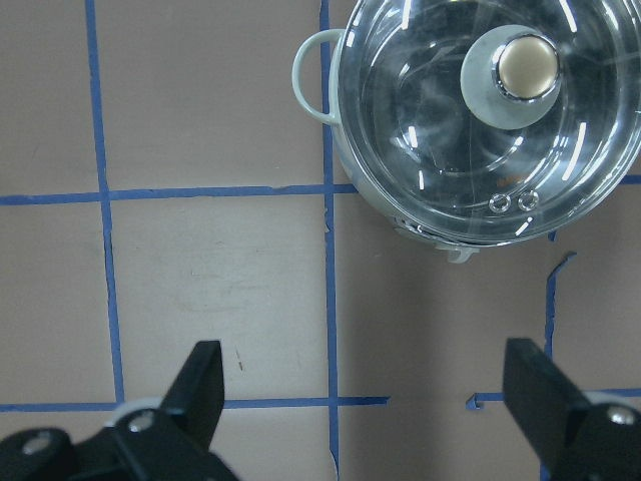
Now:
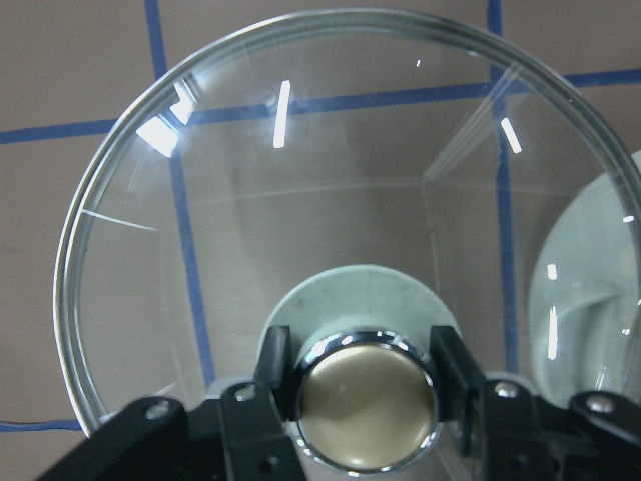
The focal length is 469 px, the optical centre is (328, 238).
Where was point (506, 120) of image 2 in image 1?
out of view
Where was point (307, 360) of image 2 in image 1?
moved
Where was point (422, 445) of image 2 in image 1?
moved
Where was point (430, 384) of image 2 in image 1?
moved
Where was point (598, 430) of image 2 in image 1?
on the gripper
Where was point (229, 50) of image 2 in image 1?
out of view
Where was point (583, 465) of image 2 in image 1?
on the gripper
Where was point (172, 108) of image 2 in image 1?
out of view
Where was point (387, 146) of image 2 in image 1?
out of view
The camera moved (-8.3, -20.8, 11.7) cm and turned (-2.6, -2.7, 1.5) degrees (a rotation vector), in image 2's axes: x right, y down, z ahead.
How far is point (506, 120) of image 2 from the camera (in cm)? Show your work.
Match in image 1: out of view, so can't triangulate
Depth ≈ 33.6 cm
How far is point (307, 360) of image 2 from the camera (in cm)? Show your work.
Match in image 1: it moved, so can't triangulate
Depth ≈ 12.7 cm
